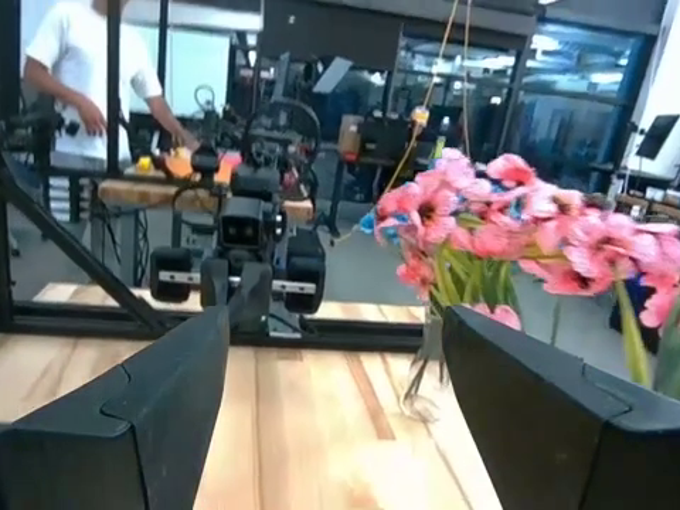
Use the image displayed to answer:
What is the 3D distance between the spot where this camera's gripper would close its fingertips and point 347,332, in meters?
0.68

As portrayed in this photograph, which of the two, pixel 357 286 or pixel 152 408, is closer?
pixel 152 408

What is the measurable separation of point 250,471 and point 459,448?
0.25 meters

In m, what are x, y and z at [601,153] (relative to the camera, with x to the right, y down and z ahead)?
(2.719, -1.060, 4.989)

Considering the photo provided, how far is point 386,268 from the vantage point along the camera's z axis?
3655mm

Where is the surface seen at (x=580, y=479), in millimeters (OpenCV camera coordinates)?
(33, 31, 66)

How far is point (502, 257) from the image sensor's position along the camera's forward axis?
22.7cm

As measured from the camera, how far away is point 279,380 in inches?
25.04

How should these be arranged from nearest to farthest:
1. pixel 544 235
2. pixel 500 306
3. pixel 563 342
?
pixel 544 235
pixel 500 306
pixel 563 342

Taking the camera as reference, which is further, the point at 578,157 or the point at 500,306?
the point at 578,157

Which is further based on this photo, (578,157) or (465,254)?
(578,157)

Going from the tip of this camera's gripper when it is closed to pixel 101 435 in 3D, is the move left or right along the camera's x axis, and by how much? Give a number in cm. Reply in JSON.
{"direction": "left", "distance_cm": 2.9}

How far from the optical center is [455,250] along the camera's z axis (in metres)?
0.24

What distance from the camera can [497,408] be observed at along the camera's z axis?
8.6cm

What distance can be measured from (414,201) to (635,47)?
5.65 meters

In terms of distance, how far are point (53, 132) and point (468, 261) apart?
7.225ft

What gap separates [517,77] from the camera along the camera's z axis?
15.120ft

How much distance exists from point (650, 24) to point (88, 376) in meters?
5.76

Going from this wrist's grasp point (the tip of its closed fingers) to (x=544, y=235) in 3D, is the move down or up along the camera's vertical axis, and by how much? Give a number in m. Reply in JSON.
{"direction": "up", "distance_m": 0.026}

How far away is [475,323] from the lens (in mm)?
95

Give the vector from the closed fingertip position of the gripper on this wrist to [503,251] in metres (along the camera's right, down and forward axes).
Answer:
(0.075, -0.019, 0.115)

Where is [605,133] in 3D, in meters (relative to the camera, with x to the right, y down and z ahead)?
(2.739, -1.256, 4.943)

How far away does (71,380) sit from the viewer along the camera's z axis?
557mm

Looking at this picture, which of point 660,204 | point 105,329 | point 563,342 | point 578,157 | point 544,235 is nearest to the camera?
point 544,235

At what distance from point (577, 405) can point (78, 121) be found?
2.38 meters

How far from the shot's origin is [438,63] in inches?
176.29
